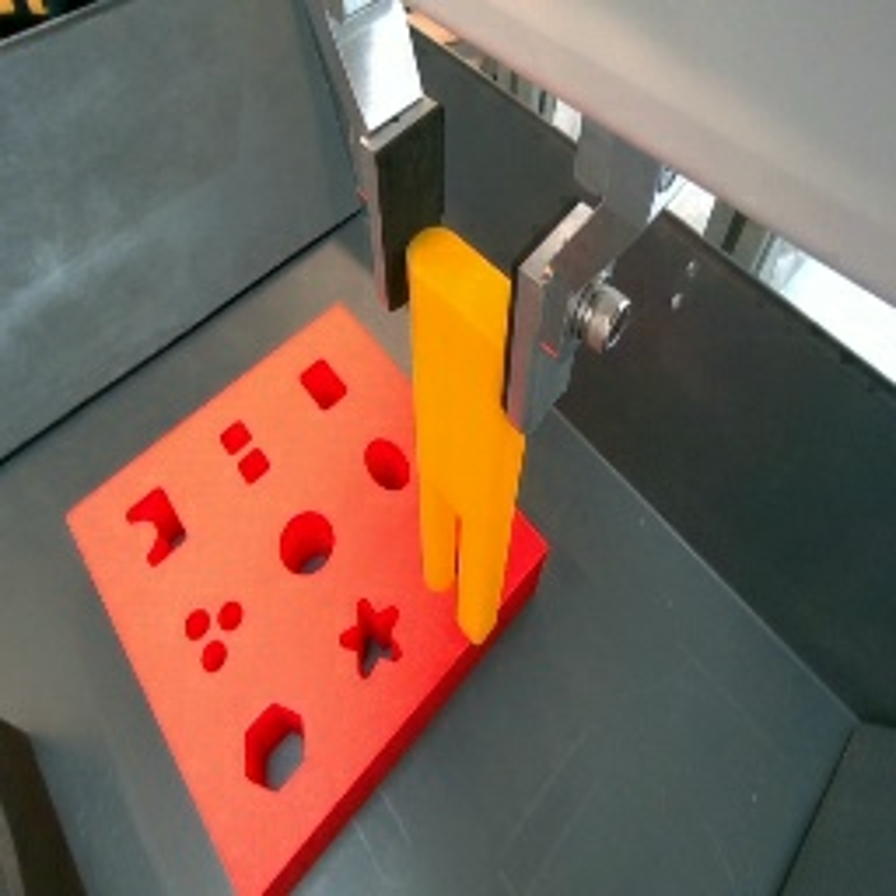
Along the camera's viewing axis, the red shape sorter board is 349 mm out.
